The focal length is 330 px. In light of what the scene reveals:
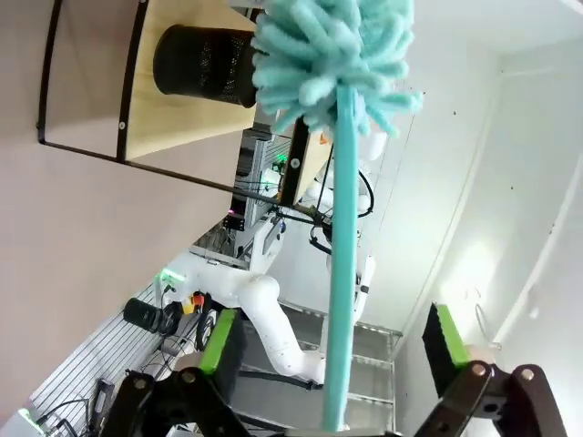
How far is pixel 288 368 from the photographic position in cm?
99.2

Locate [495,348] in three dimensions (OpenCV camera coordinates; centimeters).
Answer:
(147.1, 91.4, 197.5)

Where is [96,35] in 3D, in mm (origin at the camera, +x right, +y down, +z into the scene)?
(-277, -263, 352)

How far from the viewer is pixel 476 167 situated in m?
3.10

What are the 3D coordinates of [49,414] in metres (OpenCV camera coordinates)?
(-0.589, 0.464, 0.540)

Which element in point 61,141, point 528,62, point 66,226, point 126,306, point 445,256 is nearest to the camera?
point 61,141

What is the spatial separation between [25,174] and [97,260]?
0.24 meters

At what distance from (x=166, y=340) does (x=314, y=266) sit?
3.01 m

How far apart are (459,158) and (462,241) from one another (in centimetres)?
87.9

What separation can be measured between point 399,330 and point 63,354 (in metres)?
4.24

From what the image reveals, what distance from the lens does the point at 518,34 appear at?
1.89 metres

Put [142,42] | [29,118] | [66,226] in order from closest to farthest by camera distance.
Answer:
[142,42], [29,118], [66,226]

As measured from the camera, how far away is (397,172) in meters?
3.44

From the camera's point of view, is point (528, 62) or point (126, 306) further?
point (528, 62)

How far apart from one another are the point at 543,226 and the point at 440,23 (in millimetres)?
2067

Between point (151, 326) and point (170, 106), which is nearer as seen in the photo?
point (170, 106)

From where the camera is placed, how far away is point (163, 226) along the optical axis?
733 mm

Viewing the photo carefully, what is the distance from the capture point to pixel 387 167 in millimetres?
3457

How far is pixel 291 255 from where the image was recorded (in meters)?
4.13

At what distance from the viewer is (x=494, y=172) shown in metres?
2.67

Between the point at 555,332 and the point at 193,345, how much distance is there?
1.92 metres

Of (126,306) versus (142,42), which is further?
(126,306)

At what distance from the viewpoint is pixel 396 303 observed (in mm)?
3936
